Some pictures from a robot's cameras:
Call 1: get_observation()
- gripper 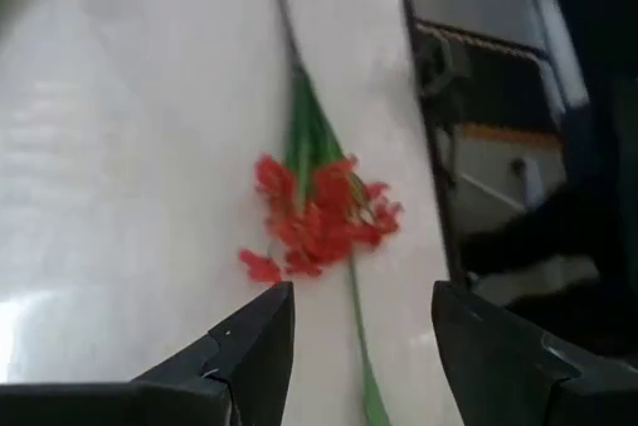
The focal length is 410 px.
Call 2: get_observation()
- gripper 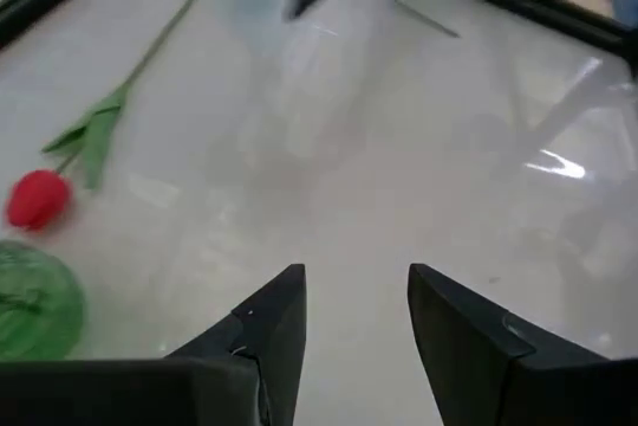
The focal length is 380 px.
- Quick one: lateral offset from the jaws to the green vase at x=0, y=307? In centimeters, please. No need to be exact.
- Roughly 17 cm to the left.
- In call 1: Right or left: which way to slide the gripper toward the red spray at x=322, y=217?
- Looks like left.
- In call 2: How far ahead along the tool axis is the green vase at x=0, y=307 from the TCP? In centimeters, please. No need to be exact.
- Approx. 6 cm.
